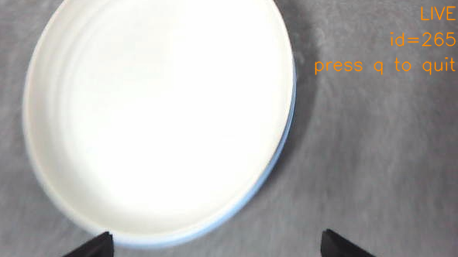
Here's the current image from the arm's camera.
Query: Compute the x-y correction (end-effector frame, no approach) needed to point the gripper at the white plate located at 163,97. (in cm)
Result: 4.1 cm left and 1.9 cm up in the tool frame.
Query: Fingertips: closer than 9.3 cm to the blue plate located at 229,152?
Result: Nope
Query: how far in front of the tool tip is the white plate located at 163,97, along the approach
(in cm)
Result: 16.2 cm ahead.
